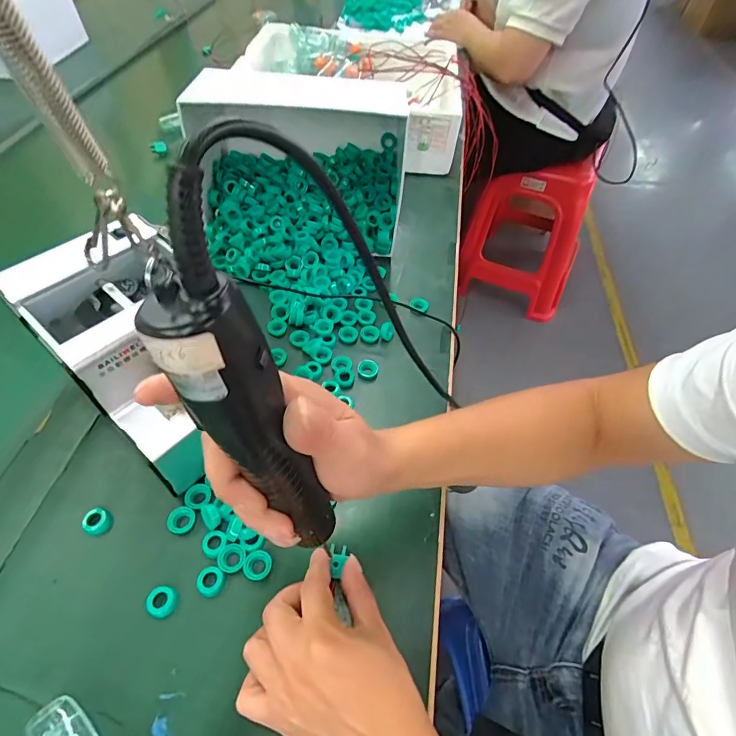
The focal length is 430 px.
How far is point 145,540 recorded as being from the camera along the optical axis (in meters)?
0.366

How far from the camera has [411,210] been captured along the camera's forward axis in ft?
2.237

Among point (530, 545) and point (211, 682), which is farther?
point (530, 545)

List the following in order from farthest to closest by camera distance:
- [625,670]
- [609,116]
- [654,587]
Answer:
1. [609,116]
2. [654,587]
3. [625,670]

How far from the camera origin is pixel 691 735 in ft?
0.952

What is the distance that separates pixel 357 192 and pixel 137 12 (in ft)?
4.164

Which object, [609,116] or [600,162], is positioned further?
[600,162]

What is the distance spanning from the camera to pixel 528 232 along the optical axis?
65.46 inches

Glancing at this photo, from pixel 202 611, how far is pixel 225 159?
0.548 meters

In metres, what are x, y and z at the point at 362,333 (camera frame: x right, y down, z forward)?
(-0.007, -0.041, 0.512)

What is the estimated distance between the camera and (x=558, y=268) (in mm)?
1346

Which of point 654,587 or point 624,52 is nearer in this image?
point 654,587

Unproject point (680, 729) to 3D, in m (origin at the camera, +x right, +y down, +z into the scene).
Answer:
(0.214, 0.248, 0.296)

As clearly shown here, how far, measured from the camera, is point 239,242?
56.9cm

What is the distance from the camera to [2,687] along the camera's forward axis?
30.0cm

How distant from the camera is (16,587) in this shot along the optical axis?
34.2cm

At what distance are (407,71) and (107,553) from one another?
32.93 inches

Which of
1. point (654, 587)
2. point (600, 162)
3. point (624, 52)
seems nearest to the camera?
point (654, 587)

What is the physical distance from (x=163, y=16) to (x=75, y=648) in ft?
5.410

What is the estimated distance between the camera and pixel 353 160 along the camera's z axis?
0.592 metres

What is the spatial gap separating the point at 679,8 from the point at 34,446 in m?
2.293

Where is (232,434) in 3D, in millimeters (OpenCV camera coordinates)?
(-59, 29, 189)

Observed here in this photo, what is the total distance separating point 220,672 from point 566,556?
14.86 inches
